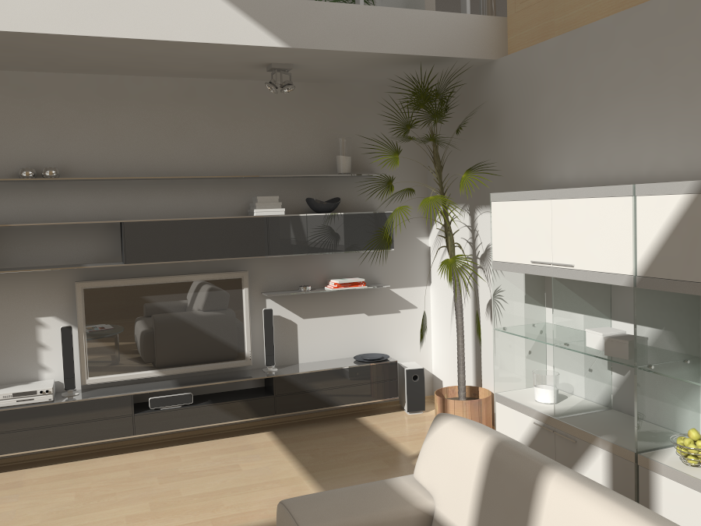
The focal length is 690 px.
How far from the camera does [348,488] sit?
2.78 metres

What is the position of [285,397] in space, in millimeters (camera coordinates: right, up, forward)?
(-490, -1017, 5247)

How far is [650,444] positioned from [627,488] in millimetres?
249

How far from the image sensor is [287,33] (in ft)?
14.0

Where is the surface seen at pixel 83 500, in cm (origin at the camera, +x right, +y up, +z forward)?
(-160, -142, 419)

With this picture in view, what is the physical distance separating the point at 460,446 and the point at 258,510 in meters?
1.82

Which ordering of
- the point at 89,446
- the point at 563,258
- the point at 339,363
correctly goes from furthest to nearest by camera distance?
the point at 339,363 > the point at 89,446 > the point at 563,258

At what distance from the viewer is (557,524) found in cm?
201

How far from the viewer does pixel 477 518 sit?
7.65 feet

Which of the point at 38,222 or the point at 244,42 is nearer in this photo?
the point at 244,42

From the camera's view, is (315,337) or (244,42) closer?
(244,42)

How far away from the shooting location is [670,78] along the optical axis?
11.1 feet

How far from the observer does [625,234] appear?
3.20m

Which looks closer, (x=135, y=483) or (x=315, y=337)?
(x=135, y=483)

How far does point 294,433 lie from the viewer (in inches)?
208

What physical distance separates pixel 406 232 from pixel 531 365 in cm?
182

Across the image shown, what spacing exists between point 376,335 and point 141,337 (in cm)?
190

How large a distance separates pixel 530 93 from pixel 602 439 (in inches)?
88.1

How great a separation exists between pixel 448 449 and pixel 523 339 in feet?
6.39

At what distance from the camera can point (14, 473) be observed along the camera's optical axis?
4.69 m

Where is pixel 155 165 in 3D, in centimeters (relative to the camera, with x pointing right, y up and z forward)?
(-143, 72, 510)

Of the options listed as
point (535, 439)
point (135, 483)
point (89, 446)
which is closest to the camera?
point (535, 439)

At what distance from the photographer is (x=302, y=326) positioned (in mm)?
5577
